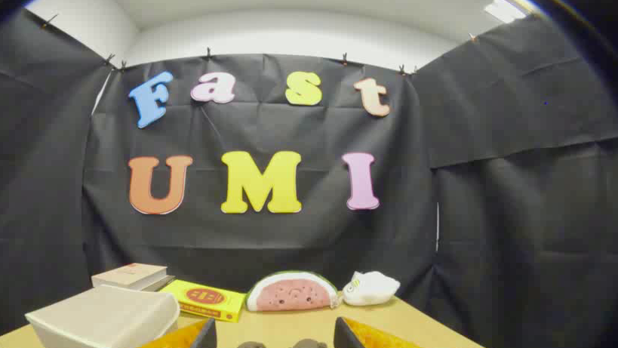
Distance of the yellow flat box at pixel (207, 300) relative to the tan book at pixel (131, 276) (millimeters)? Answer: approximately 269 mm
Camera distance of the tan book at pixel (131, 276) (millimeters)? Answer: approximately 540 mm
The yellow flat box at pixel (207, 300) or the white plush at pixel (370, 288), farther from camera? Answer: the white plush
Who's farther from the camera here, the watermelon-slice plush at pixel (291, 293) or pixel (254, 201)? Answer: pixel (254, 201)
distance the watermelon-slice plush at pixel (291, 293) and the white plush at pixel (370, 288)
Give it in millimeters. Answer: approximately 256 mm
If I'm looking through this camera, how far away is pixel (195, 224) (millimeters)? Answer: approximately 948 mm
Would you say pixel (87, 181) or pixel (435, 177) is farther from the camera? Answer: pixel (435, 177)
